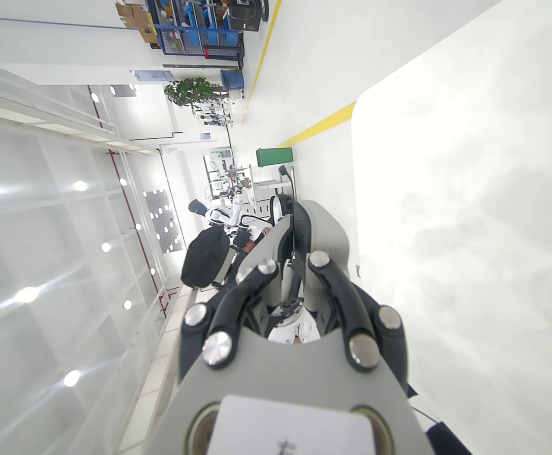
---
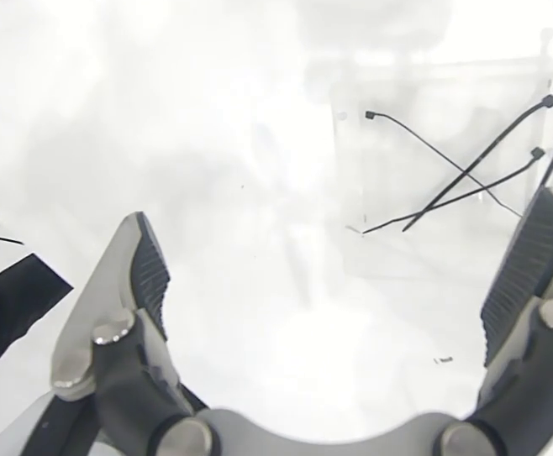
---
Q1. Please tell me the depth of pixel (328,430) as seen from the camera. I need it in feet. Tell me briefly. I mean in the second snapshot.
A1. Maybe 1.0ft.

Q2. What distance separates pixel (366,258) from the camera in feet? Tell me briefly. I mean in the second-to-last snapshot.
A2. It's roughly 1.5ft from the lens.

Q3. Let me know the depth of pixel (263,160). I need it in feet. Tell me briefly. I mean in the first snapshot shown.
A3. I'd estimate 8.4ft.

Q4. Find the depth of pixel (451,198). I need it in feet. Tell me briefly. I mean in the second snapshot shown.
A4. Somewhere near 0.6ft.

